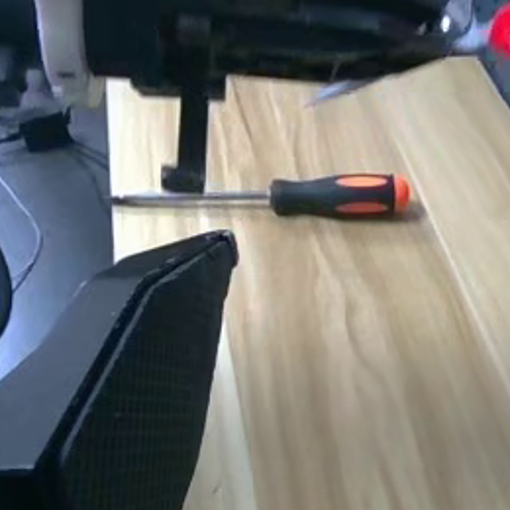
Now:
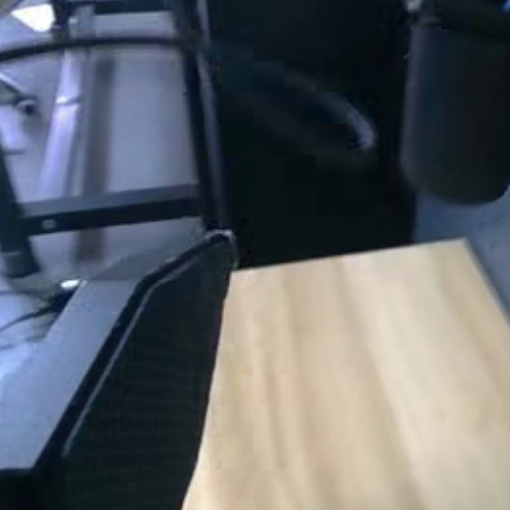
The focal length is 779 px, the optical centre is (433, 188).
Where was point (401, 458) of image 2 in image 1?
[426, 231]
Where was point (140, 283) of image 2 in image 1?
on the gripper
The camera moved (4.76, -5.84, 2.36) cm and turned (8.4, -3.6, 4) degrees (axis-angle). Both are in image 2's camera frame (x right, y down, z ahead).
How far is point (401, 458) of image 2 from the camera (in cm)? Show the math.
In image 1: (426, 231)
Lens distortion: small
Corrected for the turn = (426, 231) rotated by (-8.4, 3.6, -4) degrees = (483, 346)
Disparity in y = 346 - 458 = -112 px
Pixels from centre = 346 - 188 = 158 px
Depth = (focal length * move down - pixels from centre * move ahead) / disparity = (779 * (-5.84) - 158 * 2.36) / (-112) = (-4549.36 - 372.88) / (-112) = -4922.24 / (-112) = 43.9 cm
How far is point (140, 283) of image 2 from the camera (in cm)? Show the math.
In image 1: it moves with the camera, so can't triangulate
Estimated depth ≈ 8.0 cm
